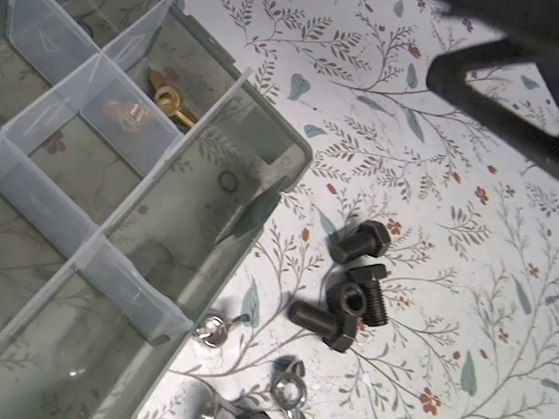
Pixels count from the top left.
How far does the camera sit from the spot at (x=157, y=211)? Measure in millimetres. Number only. 277
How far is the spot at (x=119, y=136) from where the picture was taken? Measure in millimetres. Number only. 260
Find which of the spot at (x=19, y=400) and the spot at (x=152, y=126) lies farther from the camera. spot at (x=152, y=126)
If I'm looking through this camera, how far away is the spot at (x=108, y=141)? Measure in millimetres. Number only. 271
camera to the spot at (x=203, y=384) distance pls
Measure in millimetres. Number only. 257
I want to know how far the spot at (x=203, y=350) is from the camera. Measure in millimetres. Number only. 265
